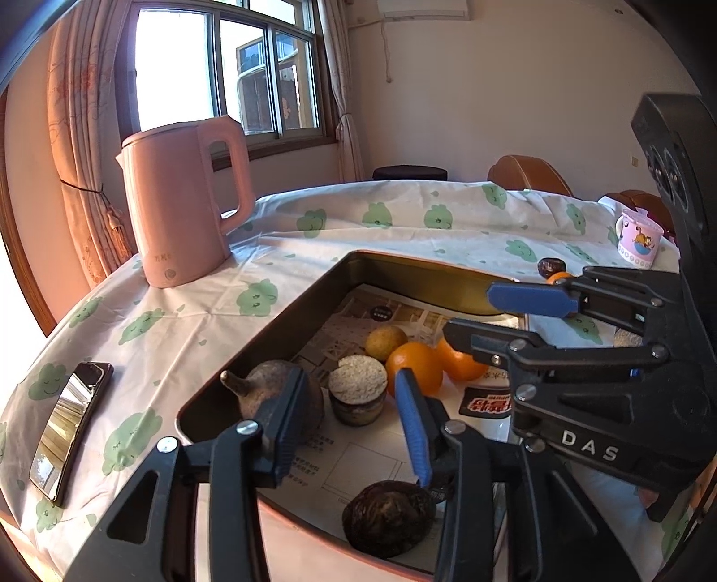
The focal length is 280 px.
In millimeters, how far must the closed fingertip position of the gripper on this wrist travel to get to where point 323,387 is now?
52

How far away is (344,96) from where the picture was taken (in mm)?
1776

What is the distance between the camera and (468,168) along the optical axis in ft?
6.77

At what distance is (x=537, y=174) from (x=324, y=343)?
4.877 feet

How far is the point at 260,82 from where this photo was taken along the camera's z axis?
1.25m

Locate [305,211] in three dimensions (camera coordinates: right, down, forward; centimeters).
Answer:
(-6.9, -14.4, 39.7)

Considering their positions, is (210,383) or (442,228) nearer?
(210,383)

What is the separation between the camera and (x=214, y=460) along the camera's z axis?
0.06 metres

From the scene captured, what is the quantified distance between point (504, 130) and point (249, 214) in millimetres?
2444

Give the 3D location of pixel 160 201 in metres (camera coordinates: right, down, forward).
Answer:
(-0.236, -0.130, 0.262)

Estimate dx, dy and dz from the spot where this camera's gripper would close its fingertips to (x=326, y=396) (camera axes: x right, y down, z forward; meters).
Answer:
(-0.016, 0.023, 0.038)

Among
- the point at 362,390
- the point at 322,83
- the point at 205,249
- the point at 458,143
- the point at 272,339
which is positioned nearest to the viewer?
the point at 362,390

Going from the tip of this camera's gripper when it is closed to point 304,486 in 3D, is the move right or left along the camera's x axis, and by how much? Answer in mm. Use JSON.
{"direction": "left", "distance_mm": 24}

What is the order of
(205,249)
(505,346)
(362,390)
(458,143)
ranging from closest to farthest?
(505,346), (362,390), (205,249), (458,143)

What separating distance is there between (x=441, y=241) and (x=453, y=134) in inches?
89.32

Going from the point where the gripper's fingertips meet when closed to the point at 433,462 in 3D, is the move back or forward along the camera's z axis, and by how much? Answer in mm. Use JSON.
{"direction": "back", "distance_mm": 63}

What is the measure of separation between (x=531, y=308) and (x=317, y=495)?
154 millimetres

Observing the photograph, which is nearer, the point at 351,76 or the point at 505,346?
the point at 505,346

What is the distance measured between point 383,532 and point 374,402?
2.71 inches

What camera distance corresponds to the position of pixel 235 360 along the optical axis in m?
0.14

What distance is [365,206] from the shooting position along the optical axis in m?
0.39

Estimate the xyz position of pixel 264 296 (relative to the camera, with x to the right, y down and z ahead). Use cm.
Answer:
(-8.8, -1.0, 27.1)

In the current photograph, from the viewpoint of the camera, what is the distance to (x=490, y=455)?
0.219 ft

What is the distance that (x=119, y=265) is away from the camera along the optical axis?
0.65 metres

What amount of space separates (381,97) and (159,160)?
2475mm

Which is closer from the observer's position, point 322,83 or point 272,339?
point 272,339

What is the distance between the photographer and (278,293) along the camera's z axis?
27.3 centimetres
